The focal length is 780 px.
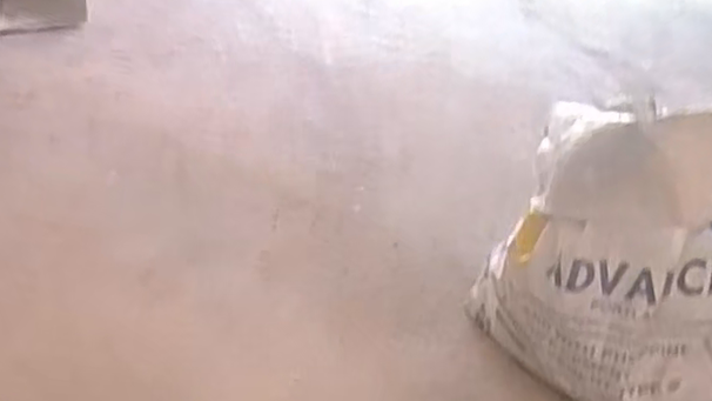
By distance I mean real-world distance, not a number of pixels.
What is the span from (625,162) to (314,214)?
497mm

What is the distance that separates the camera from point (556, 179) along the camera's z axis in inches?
31.68

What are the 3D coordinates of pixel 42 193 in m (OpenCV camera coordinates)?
(-0.434, -0.010, 1.048)

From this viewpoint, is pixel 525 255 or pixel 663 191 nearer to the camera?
pixel 663 191

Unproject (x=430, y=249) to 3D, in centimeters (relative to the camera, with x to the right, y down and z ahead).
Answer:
(10.4, 7.0, 112.0)

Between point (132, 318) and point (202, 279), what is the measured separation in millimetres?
104

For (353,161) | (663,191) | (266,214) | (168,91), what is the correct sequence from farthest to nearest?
(168,91) > (353,161) > (266,214) > (663,191)

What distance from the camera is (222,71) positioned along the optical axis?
1549 mm

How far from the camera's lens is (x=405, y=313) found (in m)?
0.98

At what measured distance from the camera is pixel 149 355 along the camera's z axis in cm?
85.3

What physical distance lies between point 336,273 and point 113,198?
13.21 inches

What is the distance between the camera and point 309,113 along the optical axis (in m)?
1.42

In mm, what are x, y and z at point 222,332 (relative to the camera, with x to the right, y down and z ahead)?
(-153, 151, 883)

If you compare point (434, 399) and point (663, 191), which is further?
point (434, 399)

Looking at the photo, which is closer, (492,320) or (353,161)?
(492,320)

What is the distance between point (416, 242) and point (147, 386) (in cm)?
46.3

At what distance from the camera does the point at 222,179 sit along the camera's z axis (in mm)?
1233

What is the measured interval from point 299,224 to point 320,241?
55mm

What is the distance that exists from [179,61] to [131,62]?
9.5cm

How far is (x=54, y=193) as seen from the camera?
1.06 meters

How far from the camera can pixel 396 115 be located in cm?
138.4

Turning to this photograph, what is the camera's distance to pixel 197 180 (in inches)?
48.48

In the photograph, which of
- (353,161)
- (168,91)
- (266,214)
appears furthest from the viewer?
(168,91)
